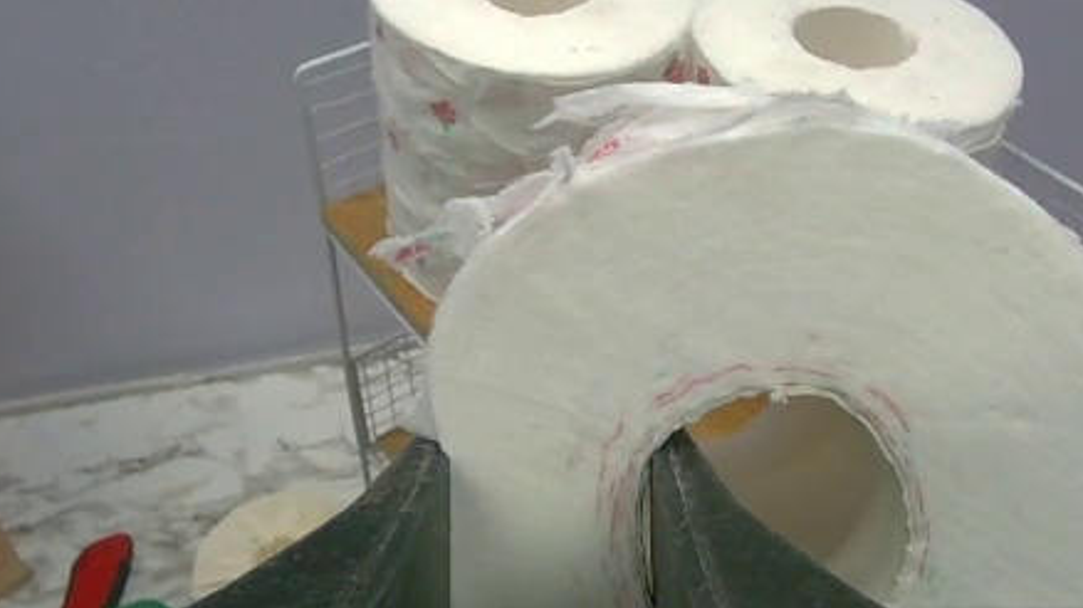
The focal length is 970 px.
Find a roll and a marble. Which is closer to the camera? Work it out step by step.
Roll: at (881, 40), depth ~ 32.9 cm
Marble: at (152, 463), depth ~ 81.0 cm
Comparison: 32.9 < 81.0
Closer: roll
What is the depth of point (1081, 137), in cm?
57.0
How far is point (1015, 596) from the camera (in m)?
0.135
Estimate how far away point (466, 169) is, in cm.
32.0
